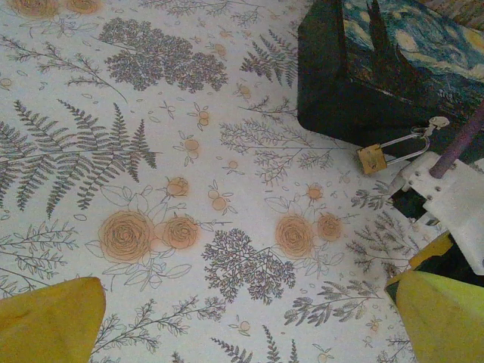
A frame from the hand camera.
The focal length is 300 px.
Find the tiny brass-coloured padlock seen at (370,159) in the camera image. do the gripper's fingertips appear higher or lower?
Lower
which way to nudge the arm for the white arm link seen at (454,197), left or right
Right
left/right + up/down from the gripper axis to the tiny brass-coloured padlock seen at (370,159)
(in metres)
0.138 m right, 0.048 m down
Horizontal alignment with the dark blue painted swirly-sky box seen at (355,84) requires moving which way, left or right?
Right
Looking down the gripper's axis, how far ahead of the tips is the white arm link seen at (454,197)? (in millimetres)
97 mm
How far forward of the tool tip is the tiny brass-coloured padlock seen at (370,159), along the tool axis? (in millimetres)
236 mm
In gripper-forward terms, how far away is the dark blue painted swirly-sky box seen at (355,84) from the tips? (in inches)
8.1 in
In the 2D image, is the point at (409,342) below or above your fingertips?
Below
